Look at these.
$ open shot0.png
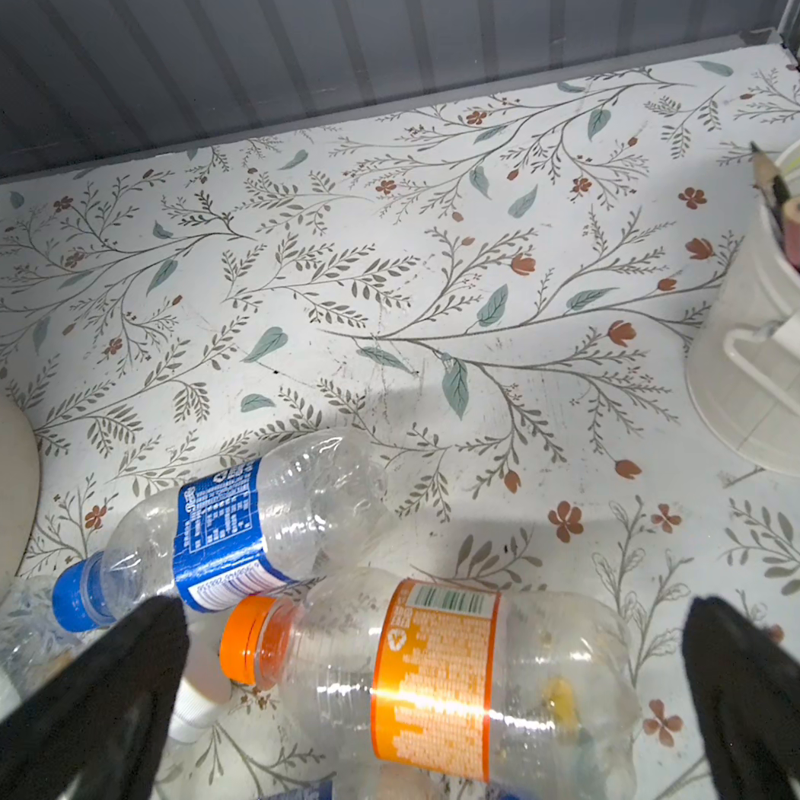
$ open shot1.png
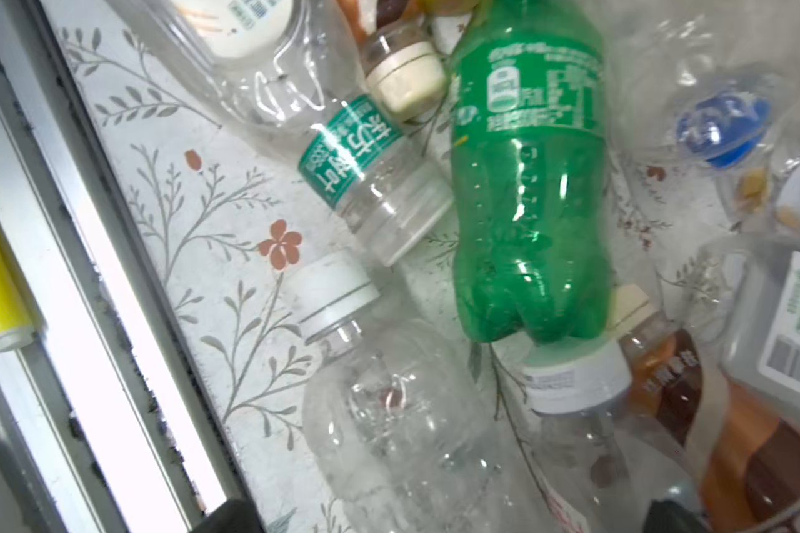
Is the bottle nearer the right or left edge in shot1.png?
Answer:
right
